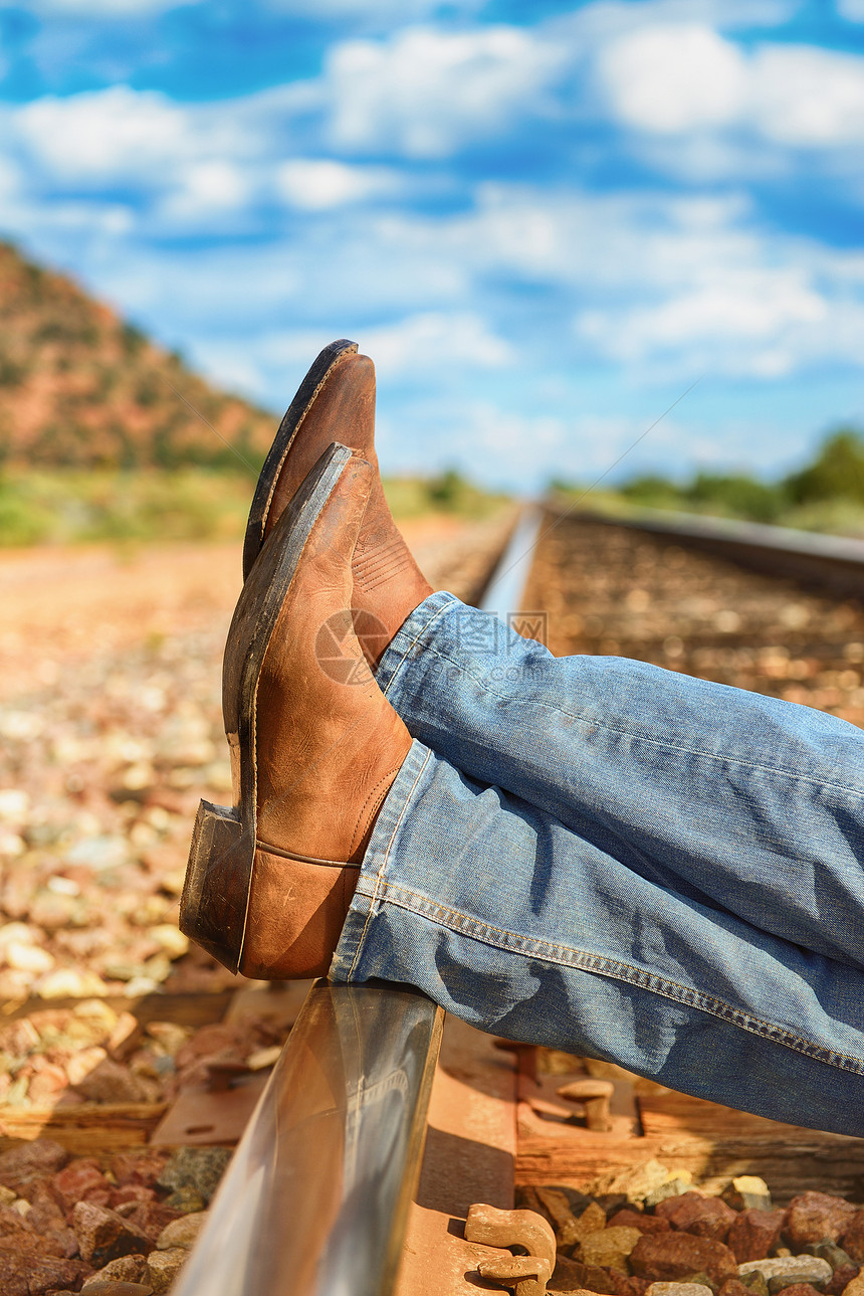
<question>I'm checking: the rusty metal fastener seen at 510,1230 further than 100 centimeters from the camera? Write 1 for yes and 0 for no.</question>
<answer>0</answer>
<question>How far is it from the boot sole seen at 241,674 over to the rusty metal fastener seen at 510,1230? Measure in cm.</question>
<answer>Roughly 31.0 centimeters.</answer>
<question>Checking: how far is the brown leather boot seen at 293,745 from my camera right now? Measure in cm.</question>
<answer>Roughly 70.6 centimeters.</answer>
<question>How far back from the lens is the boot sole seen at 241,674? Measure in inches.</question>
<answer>Roughly 27.8 inches.</answer>
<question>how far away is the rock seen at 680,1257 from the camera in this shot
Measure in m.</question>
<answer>Roughly 0.715 meters.</answer>
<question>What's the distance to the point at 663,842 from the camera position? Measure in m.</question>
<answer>Roughly 0.677 meters.</answer>
